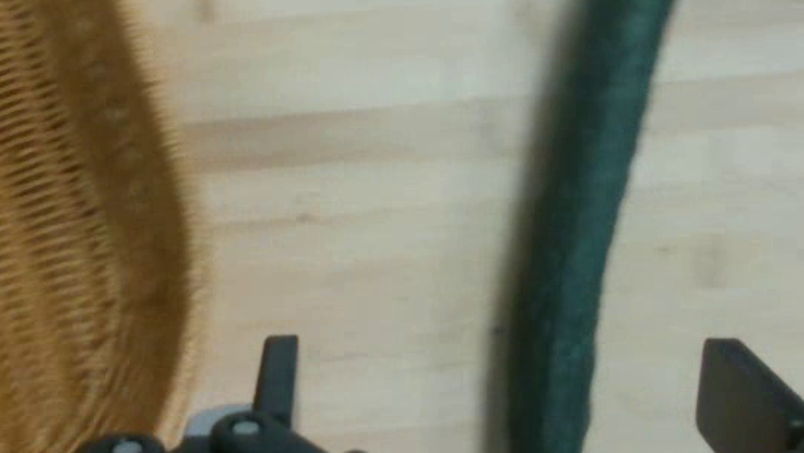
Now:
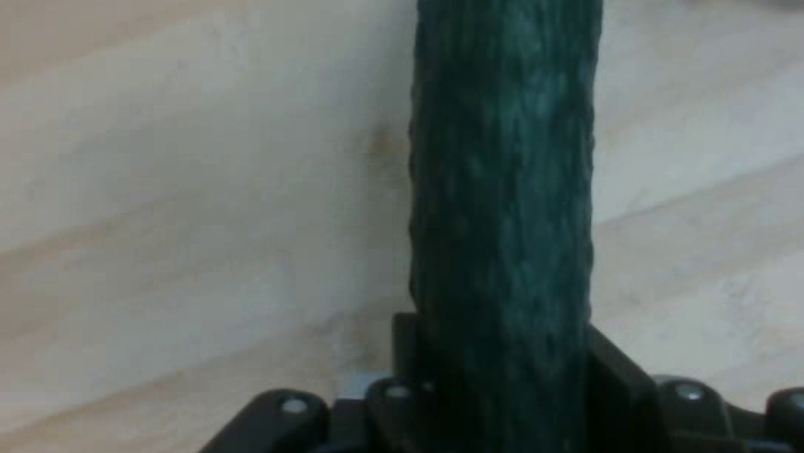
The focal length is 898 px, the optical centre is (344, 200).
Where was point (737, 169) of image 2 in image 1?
[733, 75]
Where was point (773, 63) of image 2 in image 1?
[767, 22]
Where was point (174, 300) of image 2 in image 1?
[383, 66]
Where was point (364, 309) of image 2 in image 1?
[493, 100]
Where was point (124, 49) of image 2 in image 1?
out of view
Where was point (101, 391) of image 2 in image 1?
[328, 106]
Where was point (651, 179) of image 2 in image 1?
[681, 69]
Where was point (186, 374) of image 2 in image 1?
[380, 110]
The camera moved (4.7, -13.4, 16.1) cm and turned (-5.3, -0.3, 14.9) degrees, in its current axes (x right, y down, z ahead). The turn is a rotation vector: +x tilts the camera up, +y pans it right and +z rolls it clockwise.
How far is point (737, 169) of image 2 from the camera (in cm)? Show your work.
Same point in image 1: (733, 75)
Lens distortion: small
Without the rotation = (733, 75) rotated by (5.3, 0.3, -14.9) degrees = (690, -110)
Disparity in y = -110 - 169 = -279 px
Pixels from centre = -110 - 200 = -310 px
Depth = (focal length * move down - pixels from centre * move ahead) / disparity = (898 * (-13.4) - (-310) * 16.1) / (-279) = (-12033.2 - (-4991)) / (-279) = -7042.2 / (-279) = 25.2 cm
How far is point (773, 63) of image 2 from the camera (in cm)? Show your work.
Same point in image 1: (767, 22)
Lens distortion: small
Without the rotation = (767, 22) rotated by (5.3, 0.3, -14.9) degrees = (712, -174)
Disparity in y = -174 - 63 = -237 px
Pixels from centre = -174 - 200 = -374 px
Depth = (focal length * move down - pixels from centre * move ahead) / disparity = (898 * (-13.4) - (-374) * 16.1) / (-237) = (-12033.2 - (-6021.4)) / (-237) = -6011.8 / (-237) = 25.4 cm
